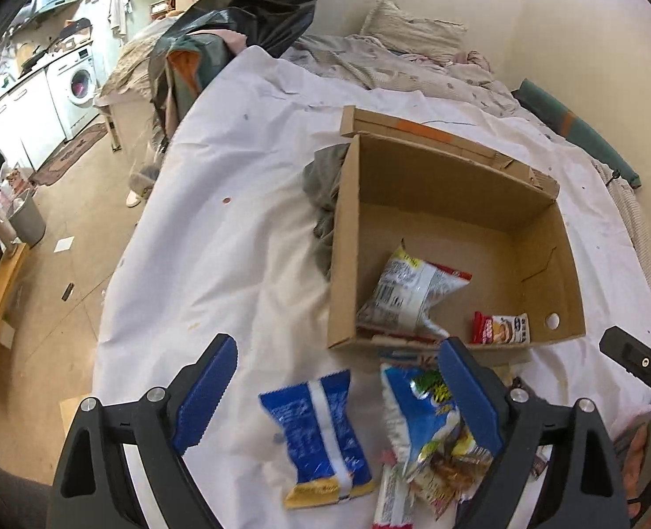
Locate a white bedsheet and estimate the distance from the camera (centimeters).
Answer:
(229, 211), 32.2 centimeters

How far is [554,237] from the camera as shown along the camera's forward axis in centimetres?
25.6

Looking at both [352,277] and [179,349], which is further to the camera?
[179,349]

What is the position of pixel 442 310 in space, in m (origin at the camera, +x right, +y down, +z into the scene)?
(0.130, 0.051, 0.278)

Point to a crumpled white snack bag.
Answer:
(406, 290)

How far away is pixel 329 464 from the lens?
6.50 inches

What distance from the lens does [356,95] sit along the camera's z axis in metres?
0.648

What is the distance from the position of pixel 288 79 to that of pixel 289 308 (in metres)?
0.513

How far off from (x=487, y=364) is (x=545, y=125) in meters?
1.239

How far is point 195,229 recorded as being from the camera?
30.1 cm

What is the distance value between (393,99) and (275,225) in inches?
24.38

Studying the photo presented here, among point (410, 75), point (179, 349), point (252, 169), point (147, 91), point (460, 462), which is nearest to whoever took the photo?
point (460, 462)

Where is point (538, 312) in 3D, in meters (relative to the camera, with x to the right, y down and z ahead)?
(0.279, 0.064, 0.271)

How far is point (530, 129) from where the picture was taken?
0.662 m

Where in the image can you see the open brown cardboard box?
(342, 264)

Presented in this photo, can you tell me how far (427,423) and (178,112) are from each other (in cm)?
60.2

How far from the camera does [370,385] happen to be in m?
0.231

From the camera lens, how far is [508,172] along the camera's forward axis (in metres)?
0.360

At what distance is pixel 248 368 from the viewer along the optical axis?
0.735 feet

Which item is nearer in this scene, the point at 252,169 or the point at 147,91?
the point at 252,169
